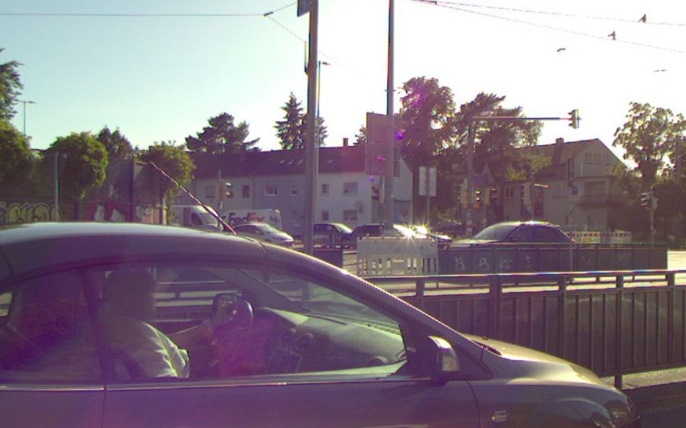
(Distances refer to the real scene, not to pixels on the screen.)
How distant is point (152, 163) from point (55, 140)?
5.73 meters

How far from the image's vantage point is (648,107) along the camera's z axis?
75589mm

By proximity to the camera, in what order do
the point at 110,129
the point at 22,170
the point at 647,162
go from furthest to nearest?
the point at 647,162 → the point at 110,129 → the point at 22,170

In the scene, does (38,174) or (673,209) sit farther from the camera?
(673,209)

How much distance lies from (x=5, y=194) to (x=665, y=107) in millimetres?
65272

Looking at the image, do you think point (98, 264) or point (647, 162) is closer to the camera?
point (98, 264)

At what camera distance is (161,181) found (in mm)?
30320

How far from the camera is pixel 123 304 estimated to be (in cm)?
313

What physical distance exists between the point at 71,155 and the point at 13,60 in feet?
93.5

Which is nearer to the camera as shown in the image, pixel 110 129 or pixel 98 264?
pixel 98 264

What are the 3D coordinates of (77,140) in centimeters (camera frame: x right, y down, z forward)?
(-843, -225, 2431)

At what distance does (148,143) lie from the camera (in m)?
29.8

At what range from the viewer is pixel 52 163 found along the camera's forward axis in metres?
20.8

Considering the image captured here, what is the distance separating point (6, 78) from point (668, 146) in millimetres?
63340

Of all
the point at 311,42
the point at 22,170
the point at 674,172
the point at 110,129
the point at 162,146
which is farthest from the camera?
the point at 674,172

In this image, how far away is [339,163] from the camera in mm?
79587

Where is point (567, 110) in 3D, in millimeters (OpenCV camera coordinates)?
(10848, -4815, 37442)

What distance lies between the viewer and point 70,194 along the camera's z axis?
2456cm

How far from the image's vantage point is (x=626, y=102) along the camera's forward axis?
76677mm

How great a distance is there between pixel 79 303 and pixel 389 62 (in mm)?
32993

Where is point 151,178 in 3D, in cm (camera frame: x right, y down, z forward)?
(-735, -131, 2946)

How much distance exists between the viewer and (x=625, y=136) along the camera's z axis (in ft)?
250

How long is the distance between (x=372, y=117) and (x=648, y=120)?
47549 millimetres
